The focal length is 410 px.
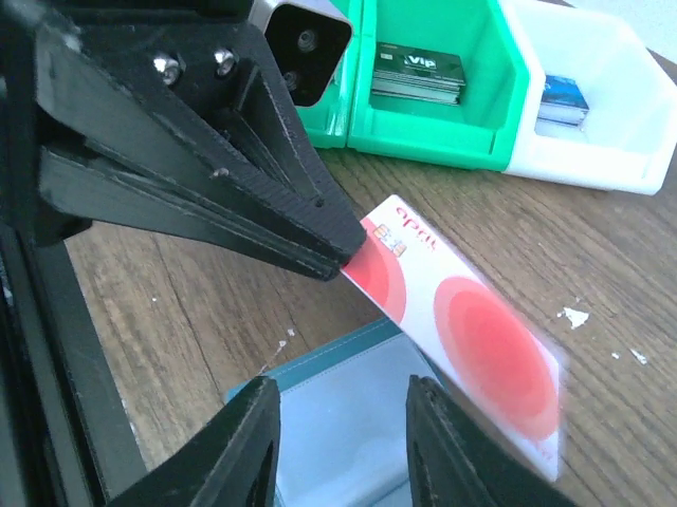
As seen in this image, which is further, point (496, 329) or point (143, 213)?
point (496, 329)

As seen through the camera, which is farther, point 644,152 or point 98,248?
point 644,152

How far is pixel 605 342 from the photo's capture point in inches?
10.17

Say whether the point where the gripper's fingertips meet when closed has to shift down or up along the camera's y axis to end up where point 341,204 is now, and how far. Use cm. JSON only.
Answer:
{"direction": "up", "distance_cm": 4.8}

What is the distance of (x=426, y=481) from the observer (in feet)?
0.259

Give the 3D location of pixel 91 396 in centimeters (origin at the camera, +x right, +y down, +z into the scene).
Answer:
(-12.2, 7.2, 20.4)

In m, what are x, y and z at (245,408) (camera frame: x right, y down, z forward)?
(-0.017, 0.029, 0.076)

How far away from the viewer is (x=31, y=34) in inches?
3.26

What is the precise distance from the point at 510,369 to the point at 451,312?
2.3 cm

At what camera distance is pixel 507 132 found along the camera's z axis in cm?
29.5

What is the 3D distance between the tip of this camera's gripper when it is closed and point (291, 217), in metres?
0.046

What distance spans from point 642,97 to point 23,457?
1.521ft

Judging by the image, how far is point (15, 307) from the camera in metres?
0.226

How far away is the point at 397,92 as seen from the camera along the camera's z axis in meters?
0.386

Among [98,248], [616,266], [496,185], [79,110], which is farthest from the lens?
[496,185]

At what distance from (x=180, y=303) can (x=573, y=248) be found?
10.86 inches

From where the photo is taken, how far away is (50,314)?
22.6cm

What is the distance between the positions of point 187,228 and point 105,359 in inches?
5.98

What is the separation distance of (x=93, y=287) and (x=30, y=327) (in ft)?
0.119

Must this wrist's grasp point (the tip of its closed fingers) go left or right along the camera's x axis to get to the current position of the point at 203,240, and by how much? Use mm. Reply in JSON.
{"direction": "left", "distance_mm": 36}

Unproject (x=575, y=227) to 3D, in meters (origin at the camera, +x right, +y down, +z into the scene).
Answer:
(0.186, -0.020, 0.318)

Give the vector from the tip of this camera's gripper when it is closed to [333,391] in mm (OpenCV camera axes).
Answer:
(-3, 34, 109)

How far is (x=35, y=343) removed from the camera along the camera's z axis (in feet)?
0.709

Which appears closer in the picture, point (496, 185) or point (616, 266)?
point (616, 266)

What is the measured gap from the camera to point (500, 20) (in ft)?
1.108

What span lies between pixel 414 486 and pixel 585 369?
0.683 feet

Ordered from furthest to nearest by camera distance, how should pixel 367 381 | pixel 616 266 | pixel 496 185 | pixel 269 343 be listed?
pixel 496 185, pixel 616 266, pixel 269 343, pixel 367 381
